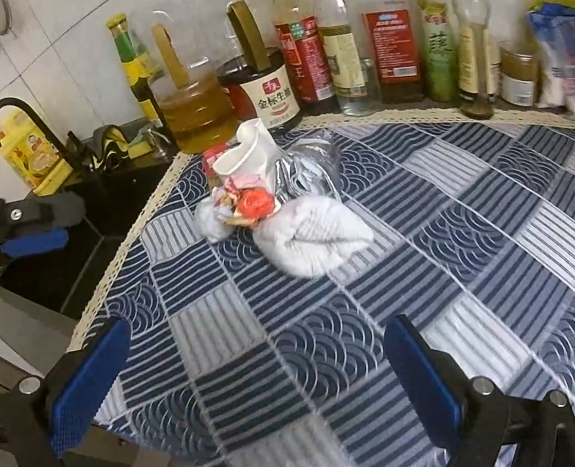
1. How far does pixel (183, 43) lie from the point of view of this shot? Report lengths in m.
0.370 metres
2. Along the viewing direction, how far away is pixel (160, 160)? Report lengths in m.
0.517 metres
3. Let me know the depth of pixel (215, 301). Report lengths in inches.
11.2 inches
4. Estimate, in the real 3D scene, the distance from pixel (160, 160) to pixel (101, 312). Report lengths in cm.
30.6 centimetres
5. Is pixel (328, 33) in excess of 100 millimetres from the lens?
Yes
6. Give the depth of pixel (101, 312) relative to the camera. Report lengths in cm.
30.7 centimetres
